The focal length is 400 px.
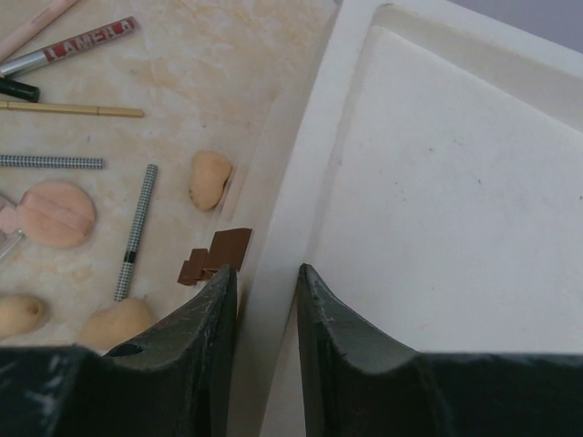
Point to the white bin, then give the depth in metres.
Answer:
[475, 182], 0.194 metres

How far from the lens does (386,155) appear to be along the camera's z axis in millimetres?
183

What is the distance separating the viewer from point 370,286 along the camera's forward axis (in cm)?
16.7

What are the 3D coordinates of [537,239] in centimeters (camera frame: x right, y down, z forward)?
(12.3, 1.1, 19.9)

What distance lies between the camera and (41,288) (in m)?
0.32

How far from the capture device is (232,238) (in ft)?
0.60

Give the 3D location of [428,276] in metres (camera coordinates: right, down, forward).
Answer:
(0.061, 0.026, 0.177)

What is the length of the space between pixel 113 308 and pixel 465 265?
10.59 inches

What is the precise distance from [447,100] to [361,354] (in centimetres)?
16.4

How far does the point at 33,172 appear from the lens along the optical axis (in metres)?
0.34

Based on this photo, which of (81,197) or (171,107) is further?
(171,107)

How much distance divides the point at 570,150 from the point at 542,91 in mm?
38

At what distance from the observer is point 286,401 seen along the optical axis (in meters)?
0.15

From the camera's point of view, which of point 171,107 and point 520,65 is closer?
point 520,65

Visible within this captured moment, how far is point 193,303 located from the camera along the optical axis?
10.3 centimetres

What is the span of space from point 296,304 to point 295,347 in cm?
2.0

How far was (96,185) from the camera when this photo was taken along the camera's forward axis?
0.35 metres

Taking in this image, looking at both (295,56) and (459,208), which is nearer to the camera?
(459,208)
